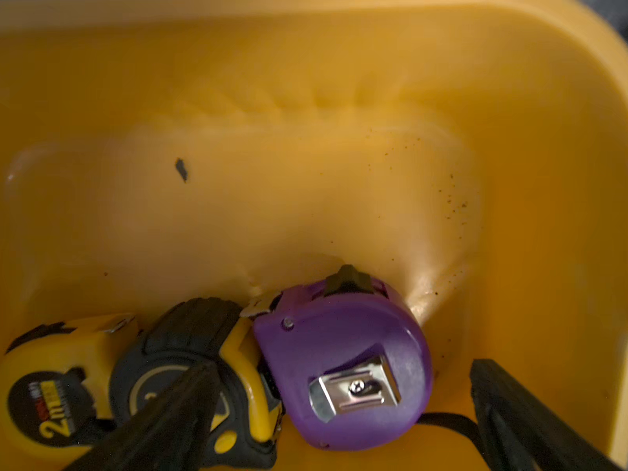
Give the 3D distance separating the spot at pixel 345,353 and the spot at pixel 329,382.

0.5 inches.

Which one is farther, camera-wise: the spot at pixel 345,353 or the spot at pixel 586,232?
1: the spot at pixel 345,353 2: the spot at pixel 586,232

1

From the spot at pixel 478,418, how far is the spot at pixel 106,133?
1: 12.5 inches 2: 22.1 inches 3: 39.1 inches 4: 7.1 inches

4

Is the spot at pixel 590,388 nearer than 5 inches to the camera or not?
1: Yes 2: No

1

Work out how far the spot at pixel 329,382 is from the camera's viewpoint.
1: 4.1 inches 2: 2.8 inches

1

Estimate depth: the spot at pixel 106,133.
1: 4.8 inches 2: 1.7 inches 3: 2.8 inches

1

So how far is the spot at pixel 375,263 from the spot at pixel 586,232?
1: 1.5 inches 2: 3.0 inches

2

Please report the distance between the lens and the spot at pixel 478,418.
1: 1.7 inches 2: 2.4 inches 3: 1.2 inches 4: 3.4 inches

4

